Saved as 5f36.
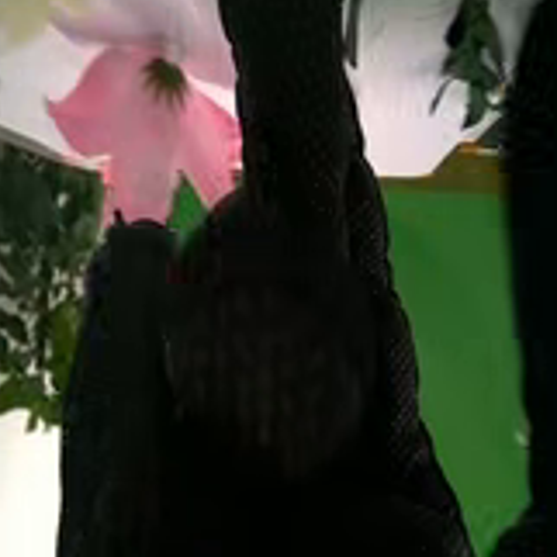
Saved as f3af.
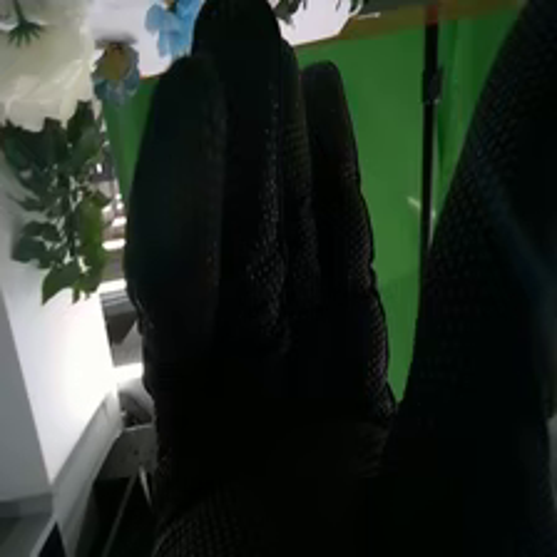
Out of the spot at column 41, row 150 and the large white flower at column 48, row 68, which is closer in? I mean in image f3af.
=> the large white flower at column 48, row 68
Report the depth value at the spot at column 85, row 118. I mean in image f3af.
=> about 2.63 metres
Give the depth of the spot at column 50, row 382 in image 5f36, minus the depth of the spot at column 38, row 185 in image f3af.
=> 0.45 metres
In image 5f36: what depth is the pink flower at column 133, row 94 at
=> about 0.14 metres
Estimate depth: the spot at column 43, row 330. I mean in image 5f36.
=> about 2.99 metres
